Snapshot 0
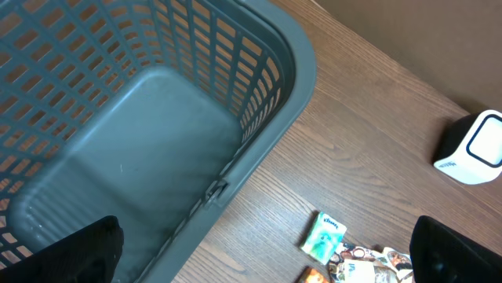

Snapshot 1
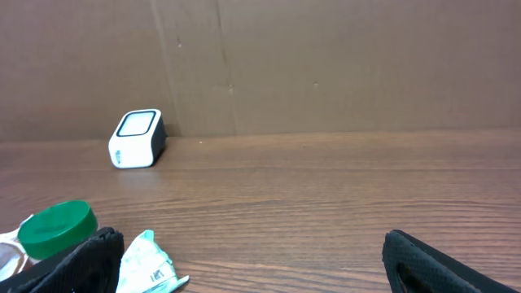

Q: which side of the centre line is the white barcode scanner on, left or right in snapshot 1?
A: Left
